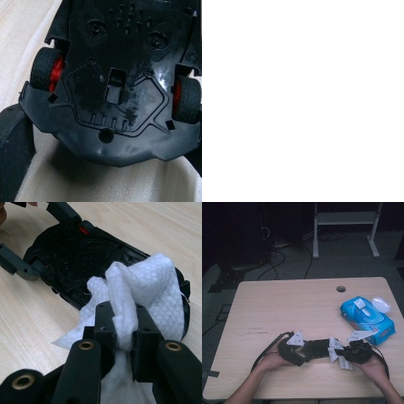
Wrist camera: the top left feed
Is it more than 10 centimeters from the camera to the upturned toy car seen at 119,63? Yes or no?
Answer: No
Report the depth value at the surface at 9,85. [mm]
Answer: Around 129 millimeters
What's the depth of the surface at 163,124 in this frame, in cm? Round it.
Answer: Around 8 centimeters
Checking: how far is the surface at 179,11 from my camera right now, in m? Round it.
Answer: Around 0.09 meters
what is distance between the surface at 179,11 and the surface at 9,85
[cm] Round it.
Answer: Around 9 centimeters
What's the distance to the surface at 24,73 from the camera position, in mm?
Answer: Around 133 millimeters
